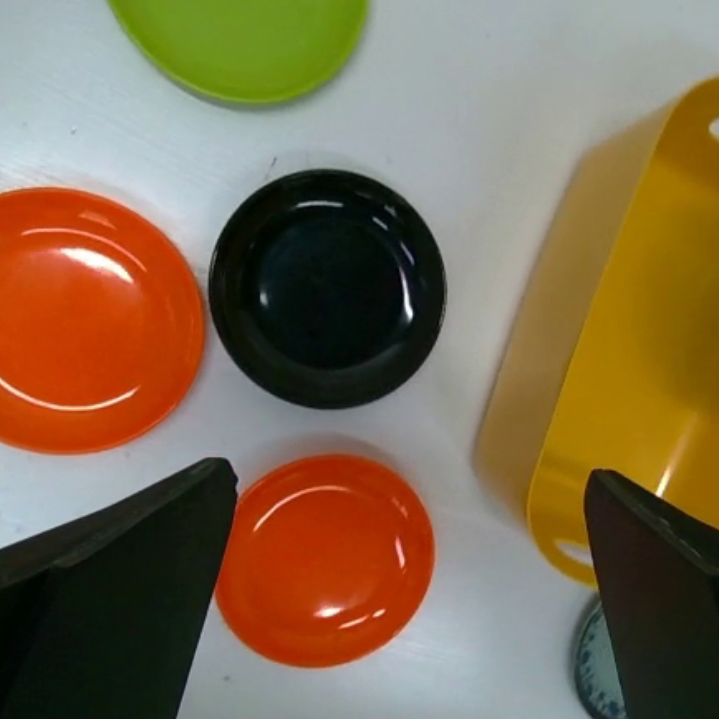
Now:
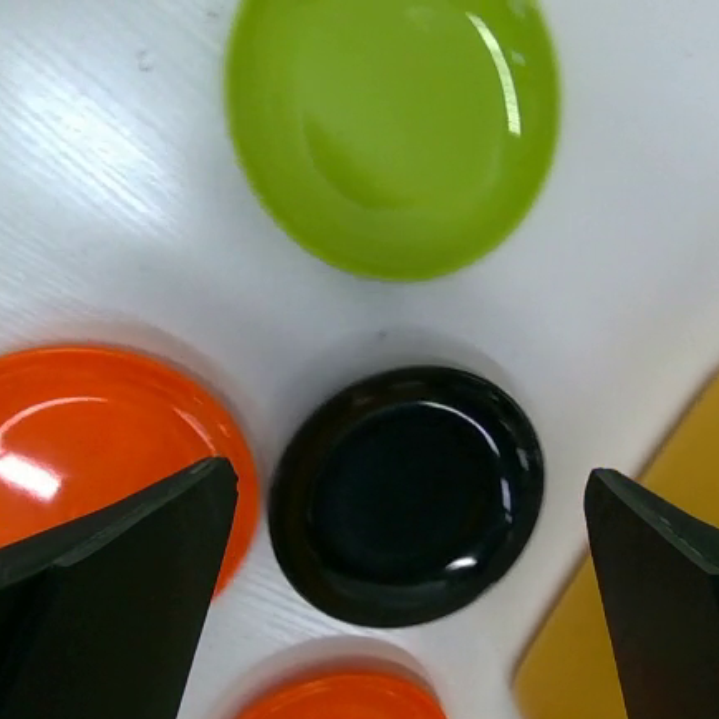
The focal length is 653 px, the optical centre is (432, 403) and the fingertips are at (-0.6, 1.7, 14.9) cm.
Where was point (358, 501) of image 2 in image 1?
[286, 298]
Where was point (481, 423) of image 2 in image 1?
[372, 214]
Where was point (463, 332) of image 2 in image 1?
[337, 148]
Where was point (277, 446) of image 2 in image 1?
[206, 262]
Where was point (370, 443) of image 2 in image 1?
[282, 242]
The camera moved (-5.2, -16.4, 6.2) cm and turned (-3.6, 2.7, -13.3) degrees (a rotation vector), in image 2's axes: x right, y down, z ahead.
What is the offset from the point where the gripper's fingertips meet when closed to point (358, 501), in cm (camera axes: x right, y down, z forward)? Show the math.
In image 1: (286, 298)
Lens distortion: small
Corrected for the turn = (286, 298) rotated by (3.6, -2.7, 13.3) degrees = (285, 219)
Shift in y = 219 − 501 = -282 px
Pixels from centre = 219 − 403 = -184 px
Depth = (focal length × move down − pixels from centre × move ahead) / shift = (653 × (-16.4) − (-184) × 6.2) / (-282) = (-10709.2 − (-1140.8)) / (-282) = -9568.4 / (-282) = 33.9 cm
Right of the camera = (x − centre x) × depth / focal length = (358 − 432) × 33.9 / 653 = -3.8 cm
Down from the camera = (y − centre y) × depth / focal length = (501 − 403) × 33.9 / 653 = 5.1 cm
From the fingertips = (right, down, depth) − fingertips = (-3.8, 5.1, 33.9) − (-0.6, 1.7, 14.9) = (-3.2, 3.4, 19.0) cm
Would closing now pinch that exact spot? no
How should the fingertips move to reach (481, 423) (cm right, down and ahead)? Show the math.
In image 1: (372, 214)
Lens distortion: small
Corrected for the turn = (372, 214) rotated by (3.6, -2.7, 13.3) degrees = (391, 156)
Shift in y = 156 − 423 = -267 px
Pixels from centre = 156 − 403 = -247 px
Depth = (focal length × move down − pixels from centre × move ahead) / shift = (653 × (-16.4) − (-247) × 6.2) / (-267) = (-10709.2 − (-1531.4)) / (-267) = -9177.8 / (-267) = 34.4 cm
Right of the camera = (x − centre x) × depth / focal length = (481 − 432) × 34.4 / 653 = 2.6 cm
Down from the camera = (y − centre y) × depth / focal length = (423 − 403) × 34.4 / 653 = 1.1 cm
From the fingertips = (right, down, depth) − fingertips = (2.6, 1.1, 34.4) − (-0.6, 1.7, 14.9) = (3.2, -0.6, 19.5) cm
Would closing now pinch that exact spot? no
